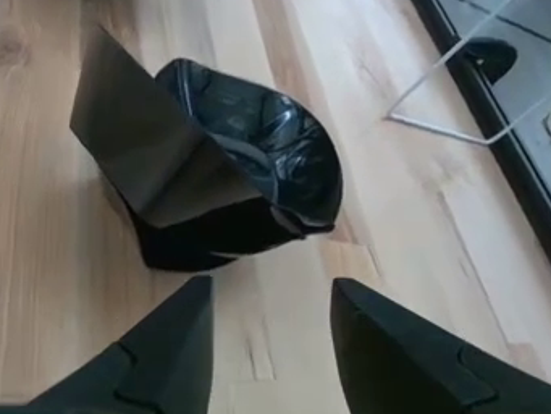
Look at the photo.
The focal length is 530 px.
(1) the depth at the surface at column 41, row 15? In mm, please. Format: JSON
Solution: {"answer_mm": 278}
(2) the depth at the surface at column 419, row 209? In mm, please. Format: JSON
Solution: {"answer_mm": 369}
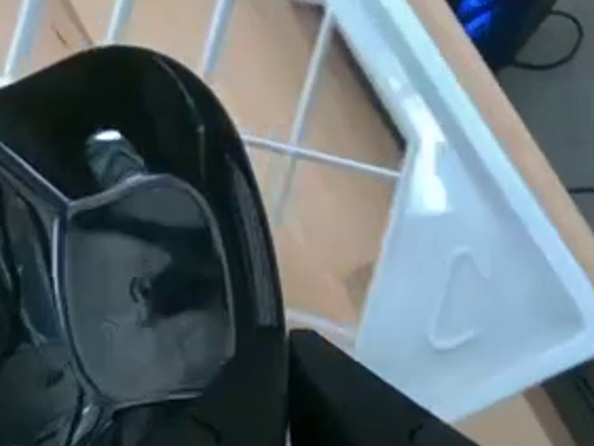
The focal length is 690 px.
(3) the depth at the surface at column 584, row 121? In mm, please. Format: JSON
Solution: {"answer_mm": 1109}
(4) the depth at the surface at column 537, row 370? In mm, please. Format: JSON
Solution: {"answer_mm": 139}
